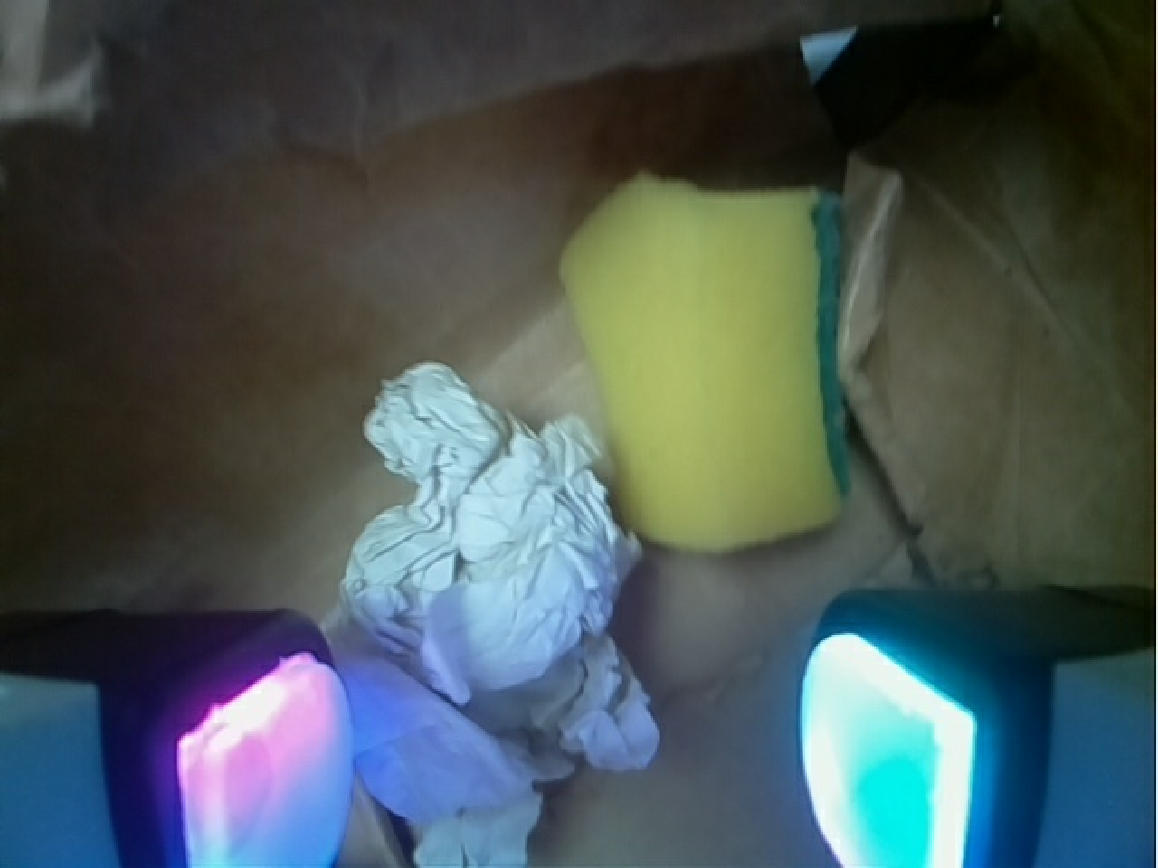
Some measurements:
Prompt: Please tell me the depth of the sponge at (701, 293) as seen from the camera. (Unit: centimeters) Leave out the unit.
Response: 7.9

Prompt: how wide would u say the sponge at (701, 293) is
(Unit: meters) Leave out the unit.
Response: 0.034

